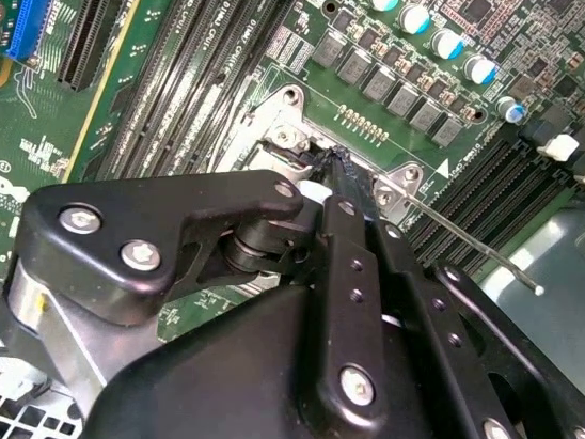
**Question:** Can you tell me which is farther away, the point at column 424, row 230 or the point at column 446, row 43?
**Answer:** point at column 424, row 230

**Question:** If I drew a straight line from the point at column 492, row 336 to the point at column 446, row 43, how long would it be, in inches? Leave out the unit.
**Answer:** 4

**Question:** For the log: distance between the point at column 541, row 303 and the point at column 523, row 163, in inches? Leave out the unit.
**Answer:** 2

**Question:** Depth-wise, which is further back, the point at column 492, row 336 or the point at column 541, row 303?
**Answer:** point at column 541, row 303

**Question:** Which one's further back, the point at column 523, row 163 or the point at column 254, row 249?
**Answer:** point at column 523, row 163

